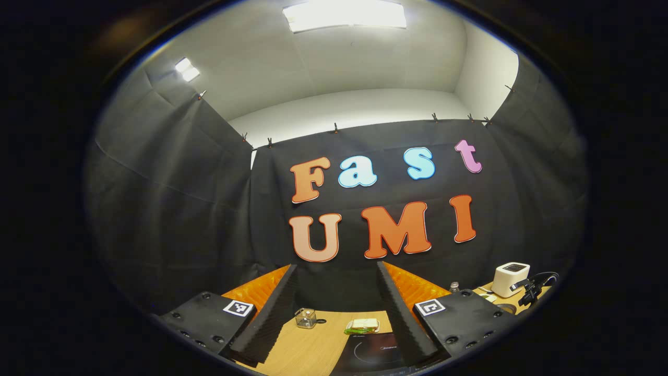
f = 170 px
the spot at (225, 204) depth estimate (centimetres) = 81.8
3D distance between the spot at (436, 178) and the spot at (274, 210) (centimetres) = 101.5
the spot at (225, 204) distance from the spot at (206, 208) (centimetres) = 16.1
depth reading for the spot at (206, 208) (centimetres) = 65.8
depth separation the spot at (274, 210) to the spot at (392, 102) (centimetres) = 106.5
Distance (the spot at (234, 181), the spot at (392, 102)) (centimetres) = 238.7
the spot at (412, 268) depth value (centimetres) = 71.0
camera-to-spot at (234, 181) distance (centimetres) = 94.7
